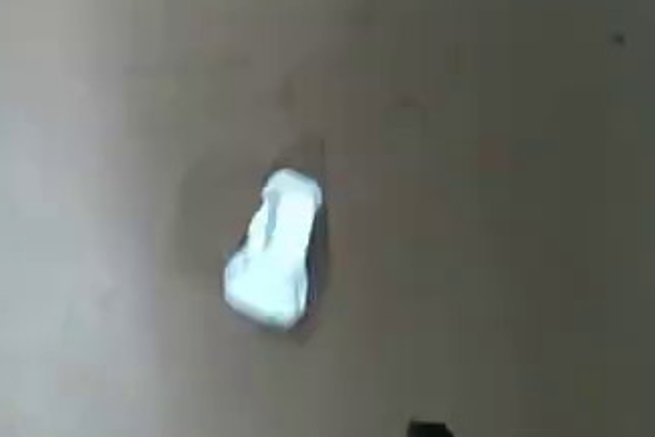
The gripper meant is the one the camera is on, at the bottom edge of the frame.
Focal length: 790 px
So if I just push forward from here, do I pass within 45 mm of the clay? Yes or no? yes
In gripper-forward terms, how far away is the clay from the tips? ~140 mm
